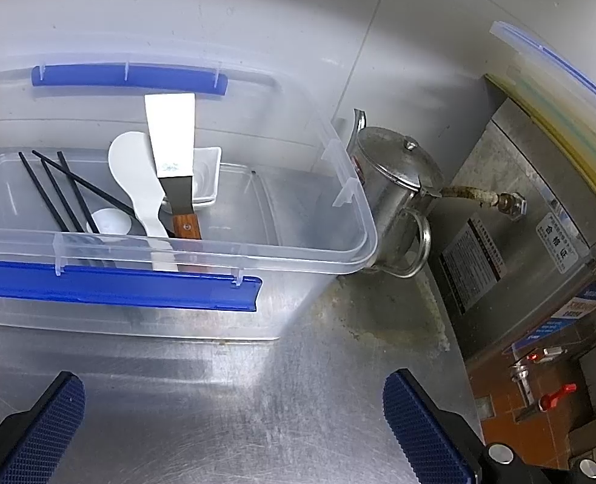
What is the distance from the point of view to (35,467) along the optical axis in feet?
0.19

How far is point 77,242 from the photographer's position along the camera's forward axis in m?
0.17

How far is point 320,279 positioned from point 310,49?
26.4 cm

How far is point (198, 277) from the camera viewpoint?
20.0cm

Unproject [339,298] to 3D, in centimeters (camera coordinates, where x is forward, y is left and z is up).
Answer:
(38.5, -4.4, -5.8)

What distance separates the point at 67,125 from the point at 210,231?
0.741ft

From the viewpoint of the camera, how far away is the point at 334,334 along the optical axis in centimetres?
35.8

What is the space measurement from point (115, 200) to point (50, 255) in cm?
20.2

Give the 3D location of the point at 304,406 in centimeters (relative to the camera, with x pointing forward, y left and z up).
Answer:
(30.1, -0.9, -14.1)

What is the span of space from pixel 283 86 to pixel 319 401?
0.33 m

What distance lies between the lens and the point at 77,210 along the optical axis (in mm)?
338

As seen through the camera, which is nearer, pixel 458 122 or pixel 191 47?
pixel 191 47

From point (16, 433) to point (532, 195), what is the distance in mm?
414

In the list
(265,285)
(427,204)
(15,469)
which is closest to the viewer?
(15,469)

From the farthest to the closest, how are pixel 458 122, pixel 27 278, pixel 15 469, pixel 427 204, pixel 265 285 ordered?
pixel 458 122, pixel 427 204, pixel 265 285, pixel 27 278, pixel 15 469

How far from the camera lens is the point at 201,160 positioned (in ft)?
1.18

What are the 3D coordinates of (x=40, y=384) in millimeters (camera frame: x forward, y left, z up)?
(226, 199, -113)

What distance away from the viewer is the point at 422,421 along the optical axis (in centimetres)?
8.4

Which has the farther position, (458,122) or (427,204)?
(458,122)

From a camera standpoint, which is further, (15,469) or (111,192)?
(111,192)

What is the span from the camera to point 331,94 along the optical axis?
1.349 ft

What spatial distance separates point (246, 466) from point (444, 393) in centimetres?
22.6

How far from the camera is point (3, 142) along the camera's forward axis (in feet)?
1.16
